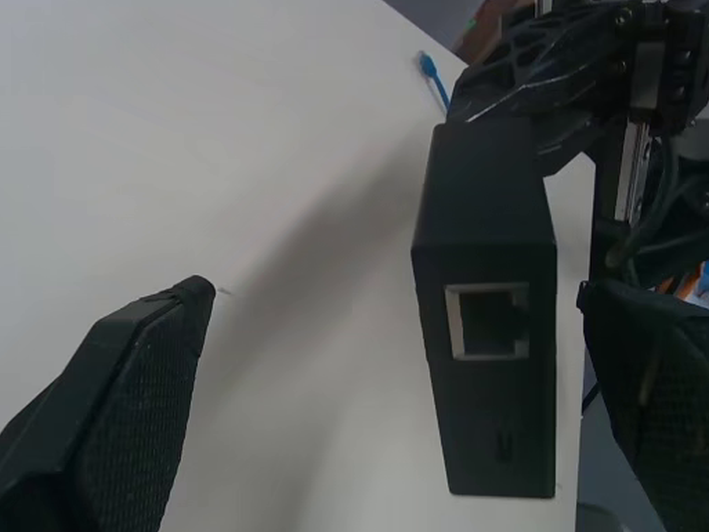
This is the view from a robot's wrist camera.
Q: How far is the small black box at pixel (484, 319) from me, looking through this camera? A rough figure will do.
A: Around 0.08m.
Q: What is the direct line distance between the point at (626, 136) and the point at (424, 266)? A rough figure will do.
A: Around 0.11m.
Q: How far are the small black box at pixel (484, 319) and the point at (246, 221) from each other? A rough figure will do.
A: Around 0.17m.
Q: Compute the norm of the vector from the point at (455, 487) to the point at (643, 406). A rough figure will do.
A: Around 0.03m.
